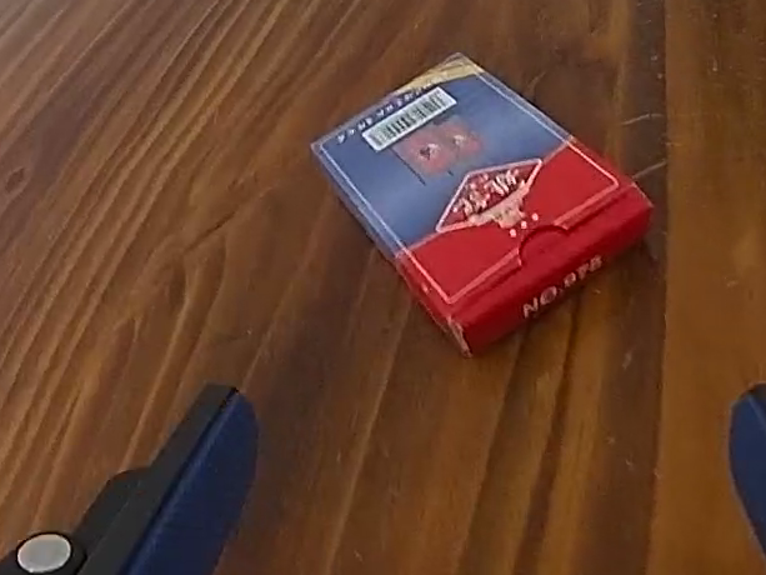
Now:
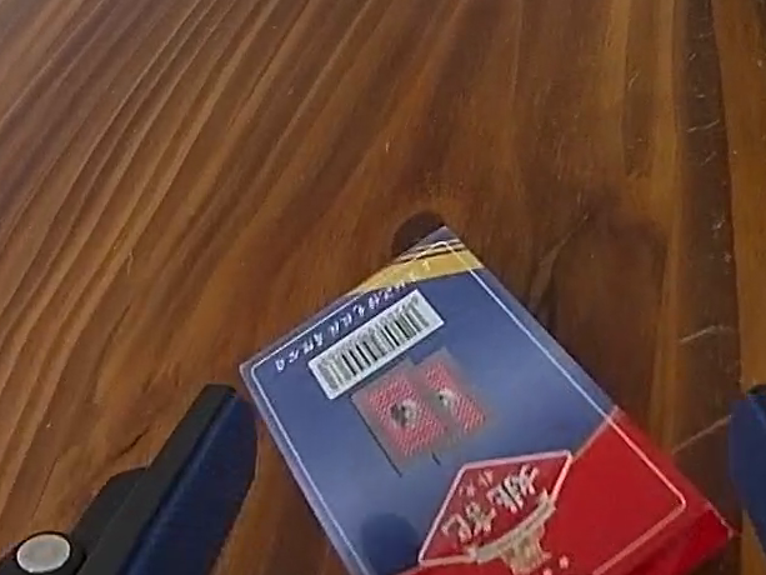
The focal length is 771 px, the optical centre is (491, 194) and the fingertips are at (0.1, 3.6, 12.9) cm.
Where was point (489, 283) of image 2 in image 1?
[489, 79]
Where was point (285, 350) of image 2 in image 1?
[345, 129]
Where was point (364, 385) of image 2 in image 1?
[401, 140]
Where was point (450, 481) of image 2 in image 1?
[458, 183]
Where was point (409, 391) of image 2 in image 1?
[432, 139]
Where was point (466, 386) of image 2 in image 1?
[472, 133]
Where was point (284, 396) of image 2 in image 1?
[344, 156]
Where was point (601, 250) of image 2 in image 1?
[570, 76]
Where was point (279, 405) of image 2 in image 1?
[340, 161]
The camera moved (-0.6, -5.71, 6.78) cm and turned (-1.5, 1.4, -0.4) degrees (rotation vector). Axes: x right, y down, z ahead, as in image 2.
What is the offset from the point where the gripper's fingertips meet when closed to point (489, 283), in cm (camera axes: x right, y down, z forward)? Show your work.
In image 1: (489, 79)
Lens distortion: small
Without the rotation = (489, 79) rotated by (1.5, -1.4, 0.4) degrees = (471, 58)
Parallax in y = 58 - 283 = -225 px
Pixels from centre = 58 - 194 = -136 px
Depth = (focal length * move down - pixels from centre * move ahead) / parallax = (771 * (-5.71) - (-136) * 6.78) / (-225) = (-4402.41 - (-922.08)) / (-225) = -3480.33 / (-225) = 15.5 cm
Right of the camera = (x - centre x) * depth / focal length = (489 - 491) * 15.5 / 771 = 0.0 cm
Down from the camera = (y - centre y) * depth / focal length = (283 - 194) * 15.5 / 771 = 1.8 cm
From the fingertips = (right, down, depth) - fingertips = (0.0, 1.8, 15.5) - (0.1, 3.6, 12.9) = (-0.1, -1.8, 2.6) cm
Would closing now pinch that exact spot? no
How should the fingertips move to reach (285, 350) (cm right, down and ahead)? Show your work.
In image 1: (345, 129)
Lens distortion: small
Without the rotation = (345, 129) rotated by (1.5, -1.4, 0.4) degrees = (326, 107)
Parallax in y = 107 - 350 = -243 px
Pixels from centre = 107 - 194 = -87 px
Depth = (focal length * move down - pixels from centre * move ahead) / parallax = (771 * (-5.71) - (-87) * 6.78) / (-243) = (-4402.41 - (-589.86)) / (-243) = -3812.55 / (-243) = 15.7 cm
Right of the camera: about -4.4 cm
Down from the camera: about 3.3 cm
From the fingertips = (right, down, depth) - fingertips = (-4.4, 3.3, 15.7) - (0.1, 3.6, 12.9) = (-4.5, -0.3, 2.8) cm
Would closing now pinch that exact spot? no
